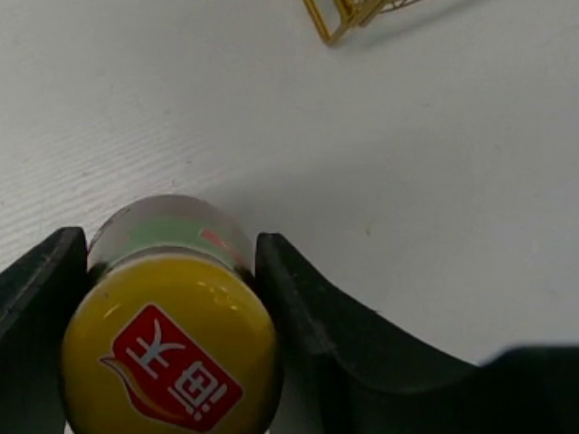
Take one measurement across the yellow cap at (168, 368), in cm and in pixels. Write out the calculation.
Actual span ≈ 3.2 cm
Edge pixels: (63, 381), (277, 355)
Span in the image = sqrt((277 - 63)^2 + (381 - 355)^2) = 216 px
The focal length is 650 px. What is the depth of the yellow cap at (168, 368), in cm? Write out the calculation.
Depth = focal length * actual span / span in the image = 650 * 3.2 / 216 = 9.6 cm
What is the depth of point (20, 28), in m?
0.305
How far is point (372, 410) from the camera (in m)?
0.056
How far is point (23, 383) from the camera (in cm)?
9.5
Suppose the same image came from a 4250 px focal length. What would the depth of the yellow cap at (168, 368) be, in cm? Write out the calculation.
Depth = focal length * actual span / span in the image = 4250 * 3.2 / 216 = 63.0 cm
